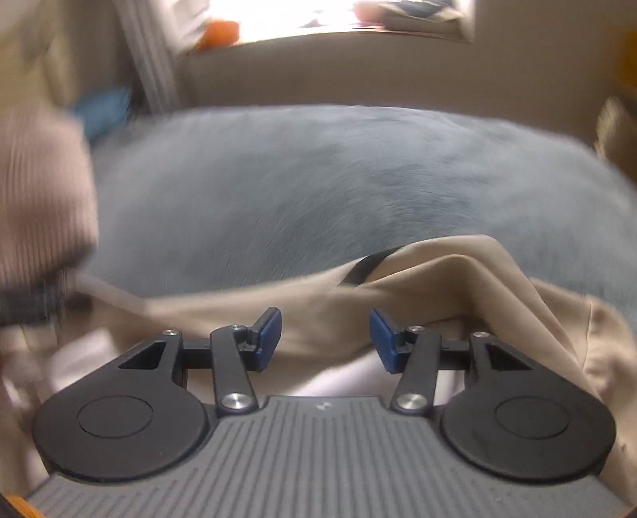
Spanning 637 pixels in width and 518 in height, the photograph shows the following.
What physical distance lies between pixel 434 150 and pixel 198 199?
365 millimetres

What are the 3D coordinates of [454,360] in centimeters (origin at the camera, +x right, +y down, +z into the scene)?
(4.3, 3.6, 8.5)

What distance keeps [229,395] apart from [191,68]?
1714 mm

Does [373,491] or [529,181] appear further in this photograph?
[529,181]

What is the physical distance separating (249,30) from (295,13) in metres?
0.377

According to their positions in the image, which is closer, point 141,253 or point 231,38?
point 141,253

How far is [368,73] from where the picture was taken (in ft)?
3.640

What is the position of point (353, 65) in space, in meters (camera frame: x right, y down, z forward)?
(0.135, -0.784, 1.107)

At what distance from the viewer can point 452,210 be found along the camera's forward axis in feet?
1.077

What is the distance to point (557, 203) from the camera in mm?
324

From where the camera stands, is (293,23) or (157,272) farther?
(293,23)

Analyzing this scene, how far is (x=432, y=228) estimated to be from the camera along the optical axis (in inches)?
12.25

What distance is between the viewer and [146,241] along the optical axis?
344mm

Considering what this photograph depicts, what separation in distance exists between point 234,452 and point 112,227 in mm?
461

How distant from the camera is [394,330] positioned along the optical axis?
104 mm

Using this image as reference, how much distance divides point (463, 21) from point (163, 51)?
145.4 centimetres

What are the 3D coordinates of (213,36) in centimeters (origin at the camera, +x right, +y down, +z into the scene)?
(-56.3, -110.3, 120.1)

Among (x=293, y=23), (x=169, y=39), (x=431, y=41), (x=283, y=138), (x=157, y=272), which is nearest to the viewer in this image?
(x=157, y=272)

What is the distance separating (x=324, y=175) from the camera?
404 mm

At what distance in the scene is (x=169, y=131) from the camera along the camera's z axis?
64.0 centimetres

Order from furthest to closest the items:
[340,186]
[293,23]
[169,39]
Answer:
[293,23] → [169,39] → [340,186]

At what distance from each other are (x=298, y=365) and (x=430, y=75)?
1249 mm

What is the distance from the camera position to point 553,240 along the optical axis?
279mm
